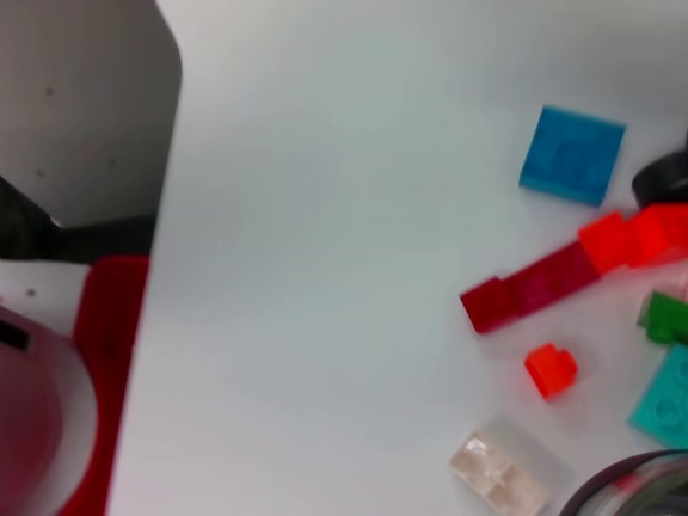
Operator: Teleop here, how wide is the blue block at (571,155) so I can set the jaws?
[A] 0.031 m
[B] 0.068 m
Robot: A
Operator: Estimate depth: the blue block at (571,155).
[A] 0.279 m
[B] 0.075 m
[C] 0.145 m
Robot: A
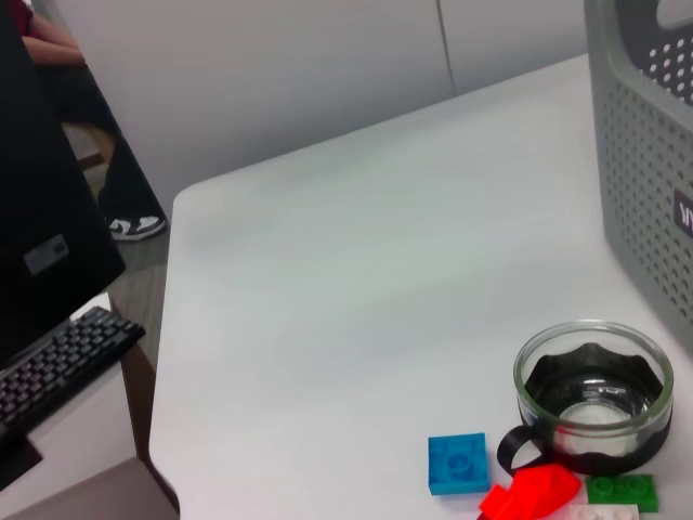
Operator: Estimate depth: the blue block at (457,465).
[A] 0.239 m
[B] 0.528 m
[C] 0.355 m
[D] 0.785 m
Robot: C
